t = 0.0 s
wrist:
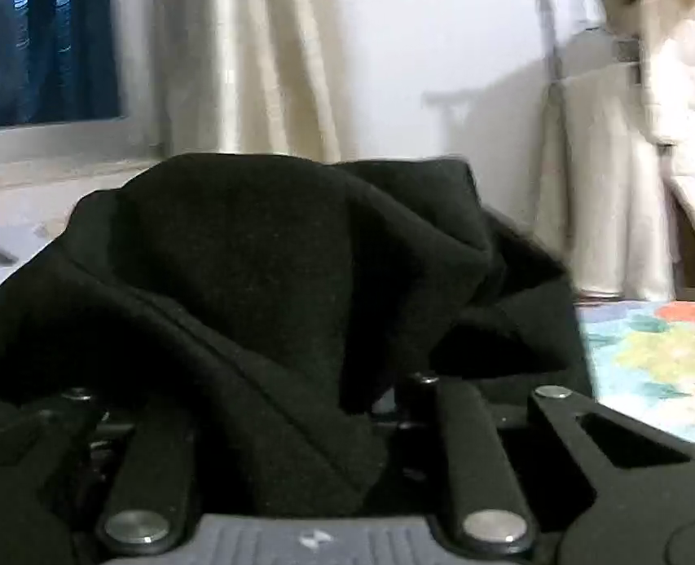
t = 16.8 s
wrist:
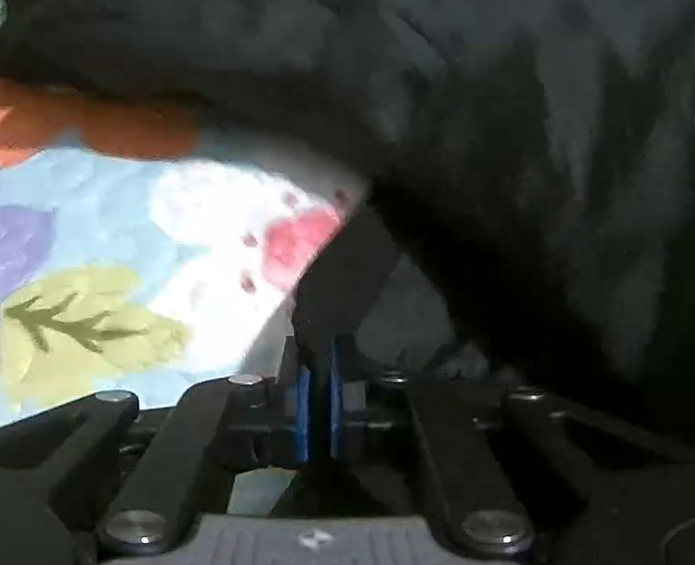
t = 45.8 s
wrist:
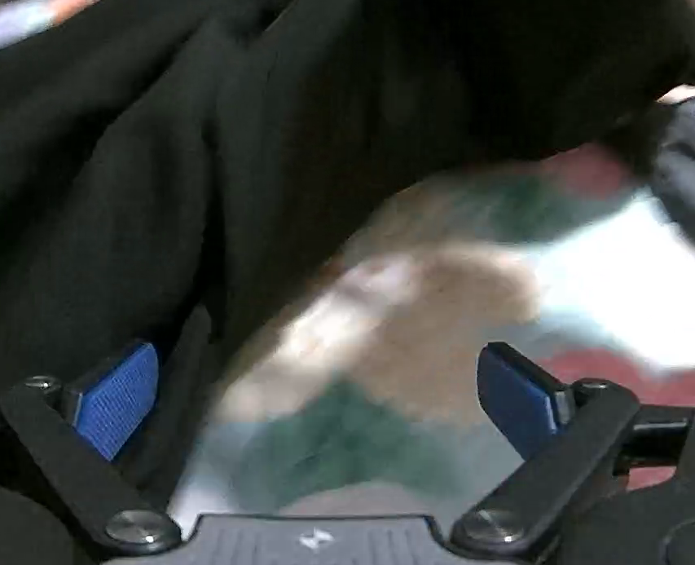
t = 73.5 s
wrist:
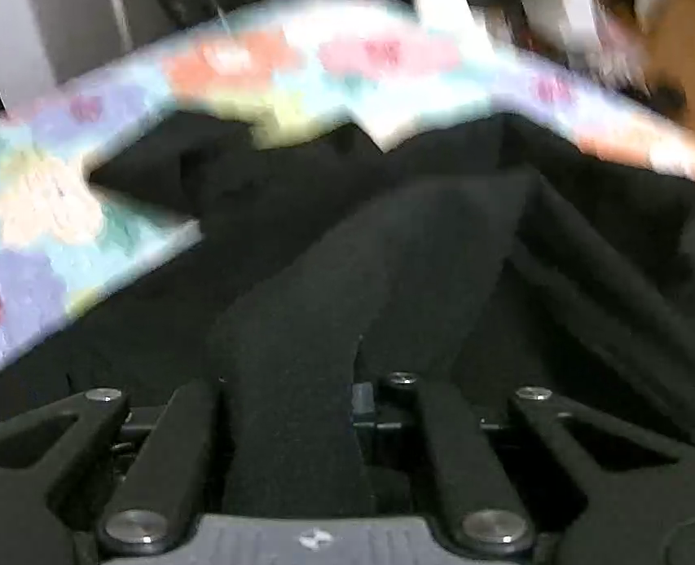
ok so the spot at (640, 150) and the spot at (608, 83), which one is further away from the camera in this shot spot at (608, 83)
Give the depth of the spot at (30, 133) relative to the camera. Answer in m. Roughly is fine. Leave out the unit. 0.6
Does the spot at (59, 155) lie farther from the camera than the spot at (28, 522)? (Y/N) Y
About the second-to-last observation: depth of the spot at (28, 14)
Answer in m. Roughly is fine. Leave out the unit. 0.5
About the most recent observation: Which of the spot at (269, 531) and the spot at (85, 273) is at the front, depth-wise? spot at (269, 531)
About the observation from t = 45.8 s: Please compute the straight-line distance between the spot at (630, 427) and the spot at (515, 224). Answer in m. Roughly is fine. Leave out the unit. 0.2
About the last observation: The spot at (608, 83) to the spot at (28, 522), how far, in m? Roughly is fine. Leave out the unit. 1.8
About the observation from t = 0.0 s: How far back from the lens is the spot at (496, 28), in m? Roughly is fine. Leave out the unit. 1.4
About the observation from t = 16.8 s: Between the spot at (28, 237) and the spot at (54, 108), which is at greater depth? spot at (54, 108)
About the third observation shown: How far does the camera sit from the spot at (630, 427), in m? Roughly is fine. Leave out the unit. 0.1
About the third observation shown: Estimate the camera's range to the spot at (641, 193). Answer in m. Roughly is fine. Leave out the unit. 0.3
